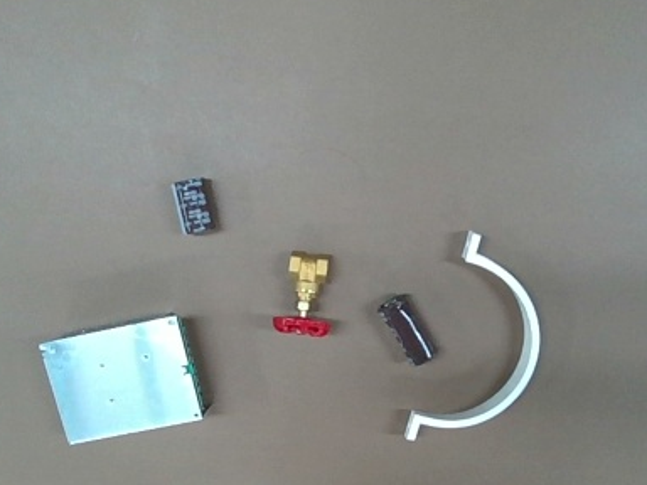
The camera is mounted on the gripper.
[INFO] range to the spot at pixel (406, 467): 24.2 inches
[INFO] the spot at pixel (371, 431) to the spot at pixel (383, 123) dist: 11.3 inches
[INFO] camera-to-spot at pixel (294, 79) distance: 23.2 inches
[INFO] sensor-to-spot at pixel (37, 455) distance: 24.7 inches
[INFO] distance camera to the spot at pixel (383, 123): 23.2 inches
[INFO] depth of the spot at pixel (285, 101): 23.2 inches
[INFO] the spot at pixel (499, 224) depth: 23.3 inches
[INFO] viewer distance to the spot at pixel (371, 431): 24.1 inches
